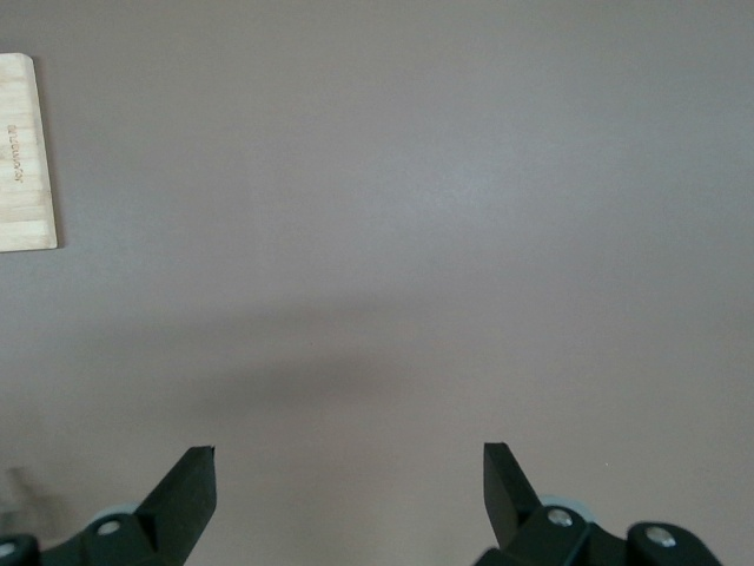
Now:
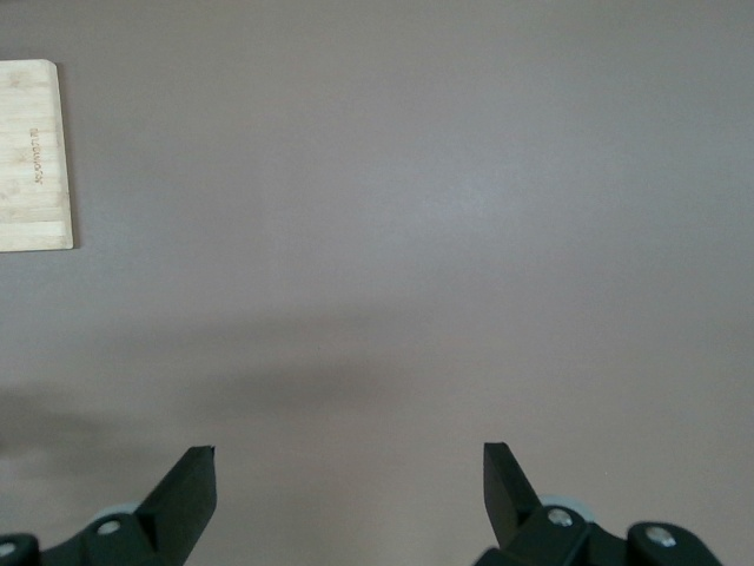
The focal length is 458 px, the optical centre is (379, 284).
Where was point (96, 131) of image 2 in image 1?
[76, 126]
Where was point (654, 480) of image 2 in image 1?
[656, 470]
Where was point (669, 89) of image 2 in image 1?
[666, 68]
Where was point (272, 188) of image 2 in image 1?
[259, 181]
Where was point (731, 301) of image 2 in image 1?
[732, 286]
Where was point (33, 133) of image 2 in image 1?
[11, 130]
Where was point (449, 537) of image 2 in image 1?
[448, 532]
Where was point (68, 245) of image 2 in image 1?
[52, 245]
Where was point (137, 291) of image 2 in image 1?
[124, 290]
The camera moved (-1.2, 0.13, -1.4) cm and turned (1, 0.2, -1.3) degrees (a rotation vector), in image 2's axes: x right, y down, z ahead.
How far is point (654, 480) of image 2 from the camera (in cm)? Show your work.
In image 1: (656, 470)
Lens distortion: small
Without the rotation = (656, 470) rotated by (-1, -0.2, 1.3) degrees = (651, 485)
Disparity in y = 485 − 480 = 5 px, too small to triangulate
Depth ≈ 60.7 cm
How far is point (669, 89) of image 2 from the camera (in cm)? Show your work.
In image 1: (666, 68)
Lens distortion: small
Without the rotation = (666, 68) rotated by (-1, -0.2, 1.3) degrees = (666, 85)
Disparity in y = 85 − 89 = -4 px, too small to triangulate
Depth ≈ 56.9 cm
